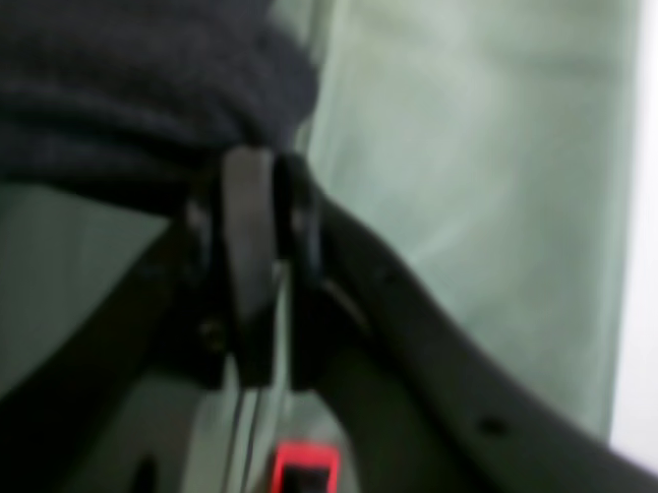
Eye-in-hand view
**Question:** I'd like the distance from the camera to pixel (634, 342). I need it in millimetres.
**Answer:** About 277 mm.

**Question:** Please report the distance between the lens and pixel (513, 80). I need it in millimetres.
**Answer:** About 270 mm.

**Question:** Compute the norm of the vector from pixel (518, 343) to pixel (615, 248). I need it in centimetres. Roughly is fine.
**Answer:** About 7 cm.

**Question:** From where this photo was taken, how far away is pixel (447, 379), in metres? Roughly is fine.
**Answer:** About 0.07 m.

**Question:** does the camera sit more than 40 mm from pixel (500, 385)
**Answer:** Yep.

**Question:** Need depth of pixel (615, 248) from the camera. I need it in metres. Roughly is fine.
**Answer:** About 0.28 m.

